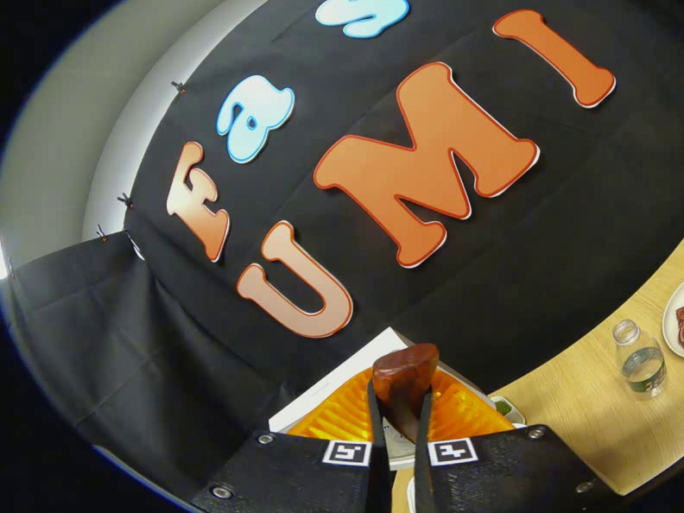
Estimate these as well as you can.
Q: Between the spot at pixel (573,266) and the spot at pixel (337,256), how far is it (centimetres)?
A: They're about 50.6 cm apart.
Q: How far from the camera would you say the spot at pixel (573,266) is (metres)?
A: That's 0.414 m.
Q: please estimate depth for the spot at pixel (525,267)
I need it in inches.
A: Somewhere near 17.9 in.
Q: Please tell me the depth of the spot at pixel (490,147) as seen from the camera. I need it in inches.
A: The spot at pixel (490,147) sits about 16.1 in away.
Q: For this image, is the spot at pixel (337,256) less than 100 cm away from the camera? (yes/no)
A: yes
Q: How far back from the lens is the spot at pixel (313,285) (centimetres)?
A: Estimated at 64.5 cm.
